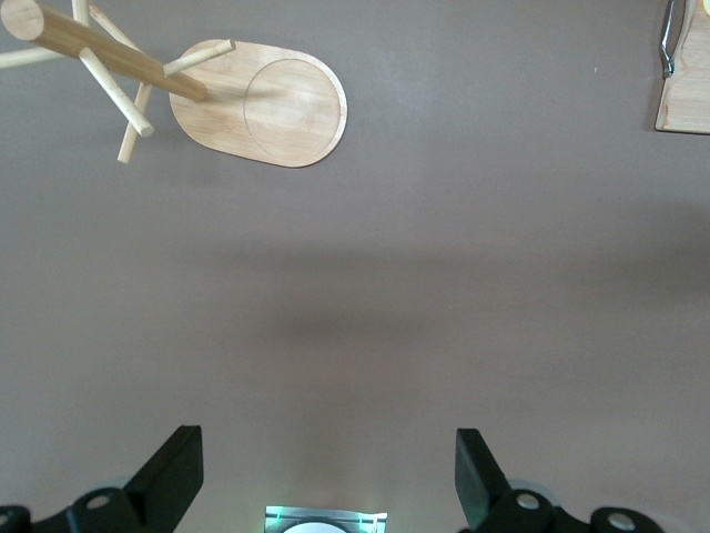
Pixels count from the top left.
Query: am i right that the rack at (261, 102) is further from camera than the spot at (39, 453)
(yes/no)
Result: no
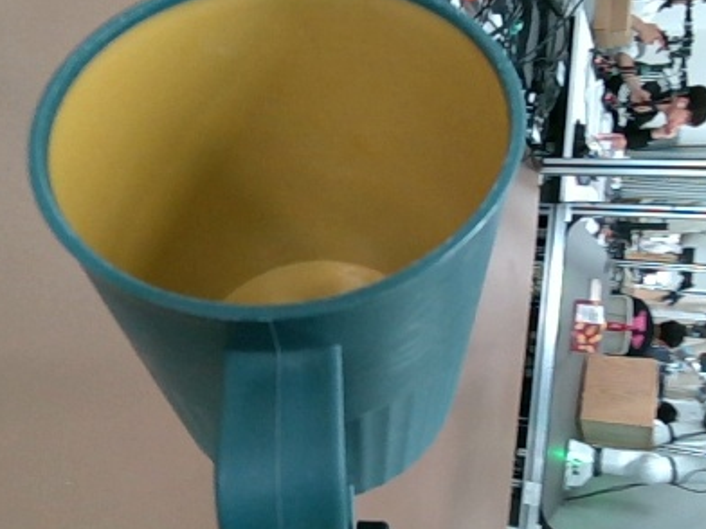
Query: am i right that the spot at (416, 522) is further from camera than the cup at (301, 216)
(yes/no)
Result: yes
